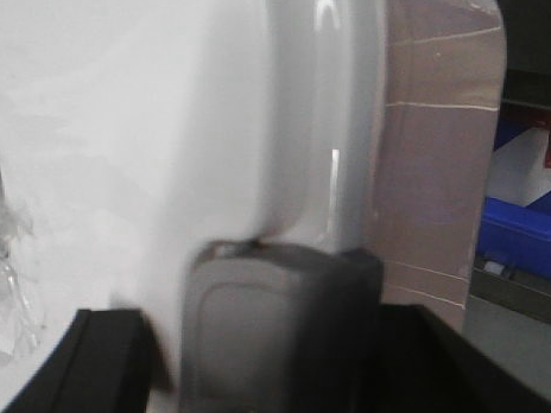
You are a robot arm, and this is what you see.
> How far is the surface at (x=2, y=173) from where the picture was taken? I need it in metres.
I'd estimate 0.136 metres.
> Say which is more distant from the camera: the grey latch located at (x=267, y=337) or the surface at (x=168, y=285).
My answer is the surface at (x=168, y=285).
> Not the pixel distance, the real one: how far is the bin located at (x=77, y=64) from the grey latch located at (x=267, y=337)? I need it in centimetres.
It's about 6.2 centimetres.
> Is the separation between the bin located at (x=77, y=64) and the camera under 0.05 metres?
no
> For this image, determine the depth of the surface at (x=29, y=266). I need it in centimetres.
I'd say 14.2 centimetres.
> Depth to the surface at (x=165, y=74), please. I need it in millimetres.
That's 97 millimetres.
